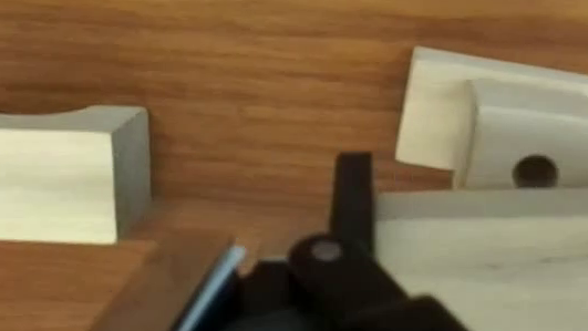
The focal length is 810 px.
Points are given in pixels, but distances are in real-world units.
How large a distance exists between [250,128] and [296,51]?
0.084 ft

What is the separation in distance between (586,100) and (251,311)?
113 mm

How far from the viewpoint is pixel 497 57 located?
0.696 feet

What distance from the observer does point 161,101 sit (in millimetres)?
231

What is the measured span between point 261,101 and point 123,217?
48 millimetres

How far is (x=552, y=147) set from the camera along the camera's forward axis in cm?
17.8

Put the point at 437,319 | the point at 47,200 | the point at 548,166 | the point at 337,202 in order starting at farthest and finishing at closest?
the point at 47,200 → the point at 548,166 → the point at 337,202 → the point at 437,319

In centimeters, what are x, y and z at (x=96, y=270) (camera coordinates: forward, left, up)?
(25.0, 5.7, -3.0)

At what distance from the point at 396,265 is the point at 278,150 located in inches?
3.30

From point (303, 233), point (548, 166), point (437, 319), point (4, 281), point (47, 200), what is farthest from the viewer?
point (4, 281)

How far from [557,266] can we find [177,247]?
7.2cm

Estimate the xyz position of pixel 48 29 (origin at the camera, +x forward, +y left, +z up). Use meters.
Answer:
(0.230, 0.067, 0.038)

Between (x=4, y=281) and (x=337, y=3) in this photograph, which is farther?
(x=4, y=281)

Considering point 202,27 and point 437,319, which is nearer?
point 437,319

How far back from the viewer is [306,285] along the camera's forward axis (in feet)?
0.381

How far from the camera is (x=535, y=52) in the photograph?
0.210m

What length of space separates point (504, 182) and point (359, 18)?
0.210 ft

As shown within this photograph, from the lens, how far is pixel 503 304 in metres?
0.152

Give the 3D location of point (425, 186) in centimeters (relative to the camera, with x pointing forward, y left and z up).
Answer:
(22.6, -3.7, -0.6)

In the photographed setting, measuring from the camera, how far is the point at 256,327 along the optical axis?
11.6cm

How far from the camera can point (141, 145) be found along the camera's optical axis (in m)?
0.226

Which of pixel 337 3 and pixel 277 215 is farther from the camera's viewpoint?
pixel 277 215

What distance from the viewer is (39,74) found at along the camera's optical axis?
0.769 ft
